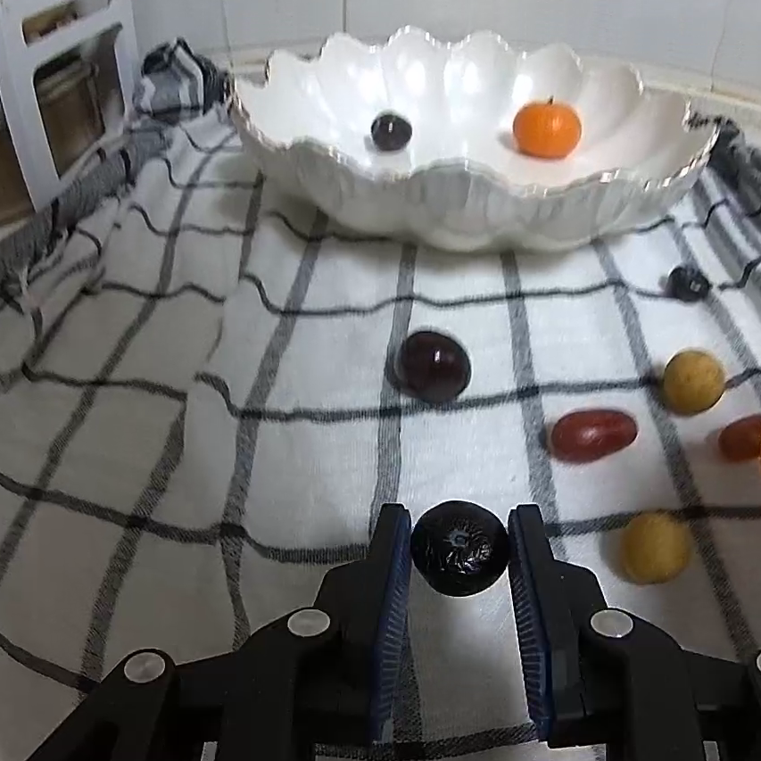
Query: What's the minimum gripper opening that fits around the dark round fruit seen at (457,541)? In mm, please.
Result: 21 mm
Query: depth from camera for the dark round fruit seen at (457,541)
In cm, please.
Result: 11.3 cm
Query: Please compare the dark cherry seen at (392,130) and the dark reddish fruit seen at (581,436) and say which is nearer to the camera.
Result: the dark reddish fruit
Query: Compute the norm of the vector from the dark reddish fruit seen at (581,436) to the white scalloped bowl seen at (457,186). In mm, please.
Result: 104 mm
